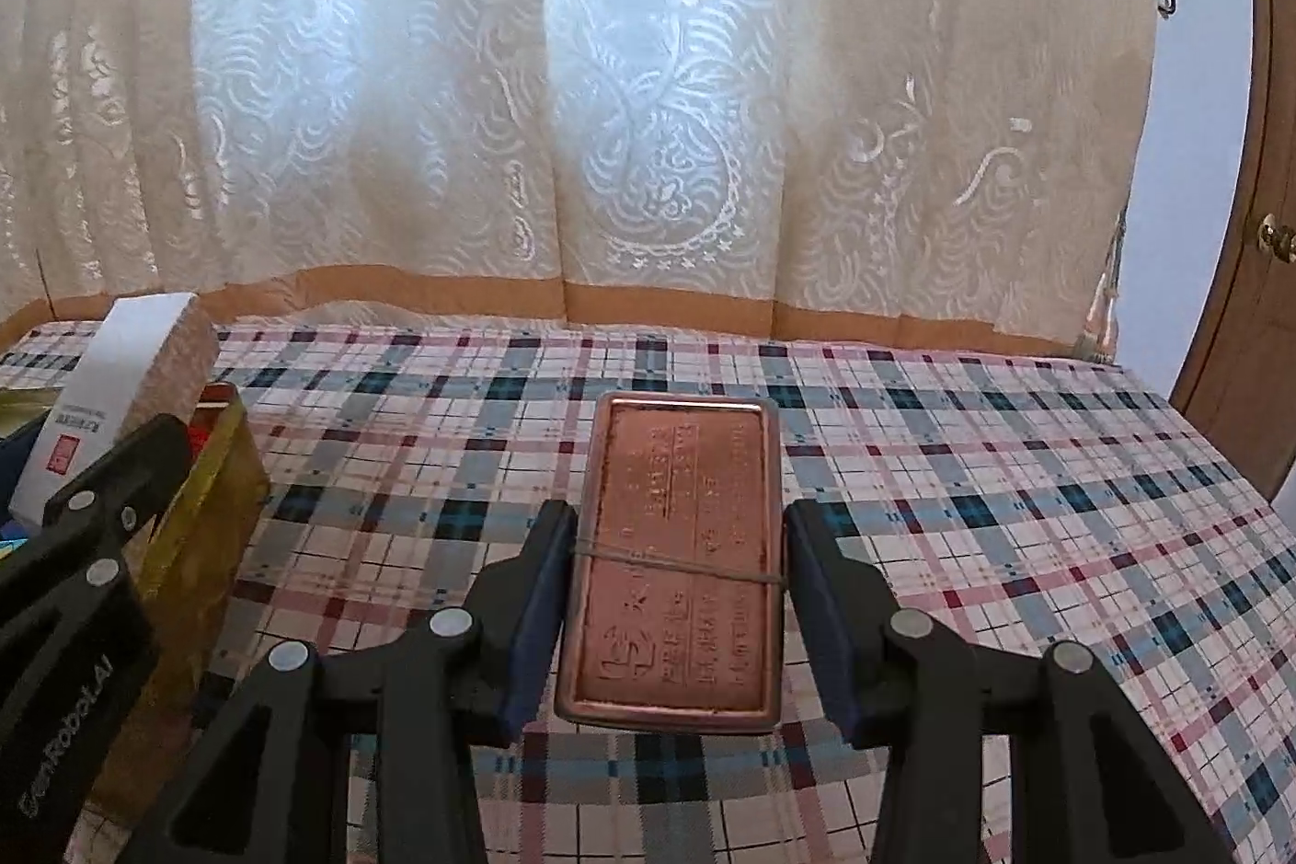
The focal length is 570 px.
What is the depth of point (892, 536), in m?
0.24
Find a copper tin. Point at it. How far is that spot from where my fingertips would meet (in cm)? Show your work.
Where the fingertips would meet: pixel (681, 524), depth: about 12.9 cm
Copper tin: pixel (661, 650), depth: about 9.4 cm
Ahead = object depth - fingertip depth = 9.4 - 12.9 = -3.5 cm
Right of the fingertips: about -0.4 cm
Down from the fingertips: about 1.4 cm
Straight-line distance = sqrt(ahead^2 + right^2 + down^2) = sqrt((-3.5)^2 + (-0.4)^2 + 1.4^2) = 3.8 cm
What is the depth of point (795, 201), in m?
0.37
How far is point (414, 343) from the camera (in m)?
0.36
